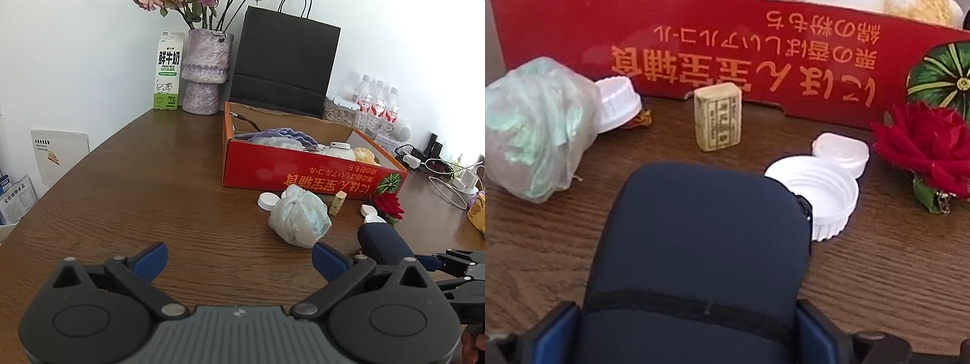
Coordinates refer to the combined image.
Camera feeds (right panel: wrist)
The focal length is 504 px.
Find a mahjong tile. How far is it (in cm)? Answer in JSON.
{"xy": [717, 116], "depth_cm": 25.1}
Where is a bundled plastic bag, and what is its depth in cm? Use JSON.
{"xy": [528, 130], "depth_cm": 21.3}
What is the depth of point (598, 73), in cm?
31.0
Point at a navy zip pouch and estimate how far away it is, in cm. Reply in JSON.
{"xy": [697, 245], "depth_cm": 13.6}
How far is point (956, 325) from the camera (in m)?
0.170
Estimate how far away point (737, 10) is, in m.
0.252
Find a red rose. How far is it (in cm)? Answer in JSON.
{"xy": [930, 143], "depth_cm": 21.2}
